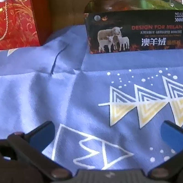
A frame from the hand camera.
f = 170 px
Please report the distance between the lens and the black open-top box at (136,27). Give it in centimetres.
Roughly 28.1 centimetres from the viewpoint.
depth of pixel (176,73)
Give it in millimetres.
The depth is 239 millimetres.
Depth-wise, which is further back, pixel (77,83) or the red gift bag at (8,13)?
My answer is the red gift bag at (8,13).
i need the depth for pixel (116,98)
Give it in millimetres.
Roughly 228 millimetres.
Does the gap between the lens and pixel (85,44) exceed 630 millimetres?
no
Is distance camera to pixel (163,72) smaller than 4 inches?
no
